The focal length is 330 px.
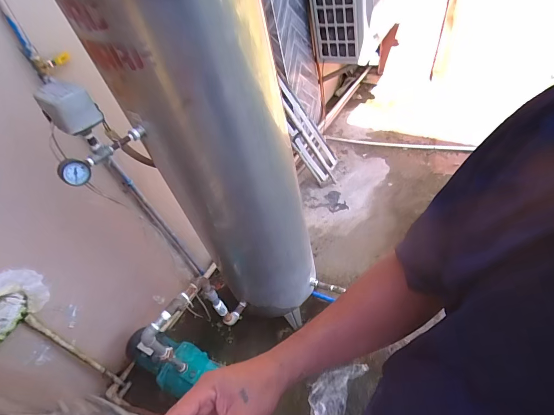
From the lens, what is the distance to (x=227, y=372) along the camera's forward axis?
0.36 metres

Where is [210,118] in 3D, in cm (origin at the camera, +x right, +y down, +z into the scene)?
(-14.6, -19.8, 75.0)

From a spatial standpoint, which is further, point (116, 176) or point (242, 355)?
point (242, 355)

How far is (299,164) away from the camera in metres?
2.20

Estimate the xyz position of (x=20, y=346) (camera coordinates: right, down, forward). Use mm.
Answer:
(-831, 455, 1128)

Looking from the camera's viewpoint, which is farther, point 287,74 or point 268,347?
point 287,74

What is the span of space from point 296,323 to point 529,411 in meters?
1.32

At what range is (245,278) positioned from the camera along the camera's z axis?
1.21m

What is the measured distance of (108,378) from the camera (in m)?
1.38

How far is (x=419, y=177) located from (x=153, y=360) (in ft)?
5.61

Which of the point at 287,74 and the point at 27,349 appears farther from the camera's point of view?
the point at 287,74

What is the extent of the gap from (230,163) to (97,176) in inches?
24.84

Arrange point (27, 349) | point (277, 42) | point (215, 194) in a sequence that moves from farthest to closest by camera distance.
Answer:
point (277, 42) → point (27, 349) → point (215, 194)

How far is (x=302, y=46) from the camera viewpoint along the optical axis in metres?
2.10

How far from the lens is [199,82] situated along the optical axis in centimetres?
68.1

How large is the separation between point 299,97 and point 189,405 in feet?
6.96

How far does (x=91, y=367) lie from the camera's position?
131.3 centimetres

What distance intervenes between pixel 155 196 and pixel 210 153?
24.40 inches

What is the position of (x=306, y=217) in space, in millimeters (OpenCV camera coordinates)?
(180, 58, 1924)

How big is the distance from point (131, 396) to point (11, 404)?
1022mm

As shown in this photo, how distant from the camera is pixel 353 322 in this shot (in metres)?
0.40

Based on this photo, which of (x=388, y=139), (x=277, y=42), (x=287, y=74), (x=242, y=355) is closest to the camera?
(x=242, y=355)

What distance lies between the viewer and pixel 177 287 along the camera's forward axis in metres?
1.68
